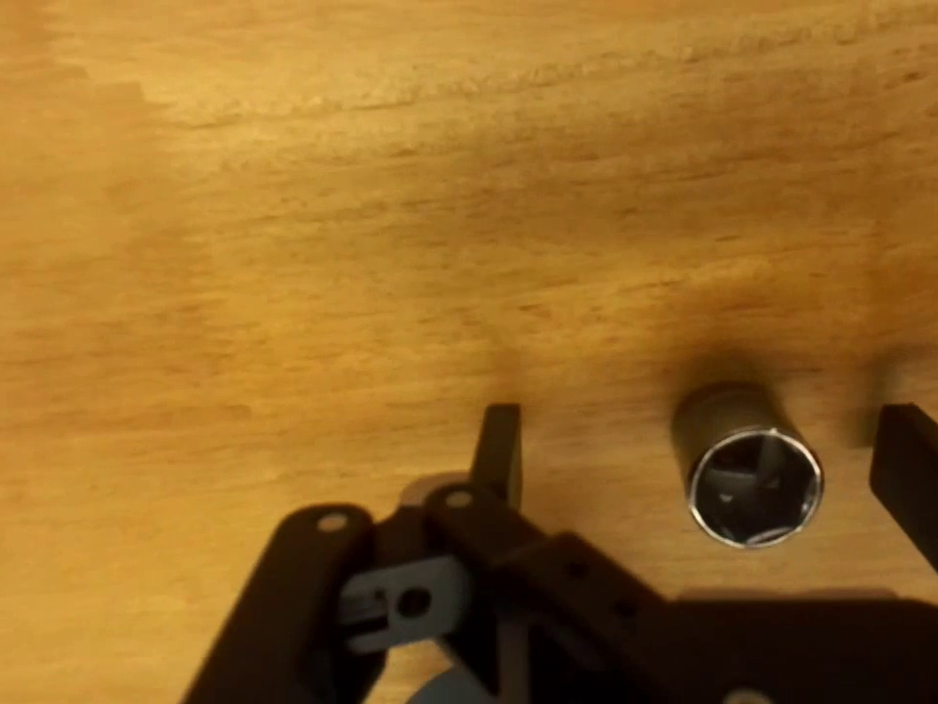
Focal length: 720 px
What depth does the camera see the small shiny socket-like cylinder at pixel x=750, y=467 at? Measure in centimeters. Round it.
14 cm or so.
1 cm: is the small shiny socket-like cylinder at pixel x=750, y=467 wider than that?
Yes.
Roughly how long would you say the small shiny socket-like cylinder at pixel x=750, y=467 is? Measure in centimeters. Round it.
That's around 4 cm.
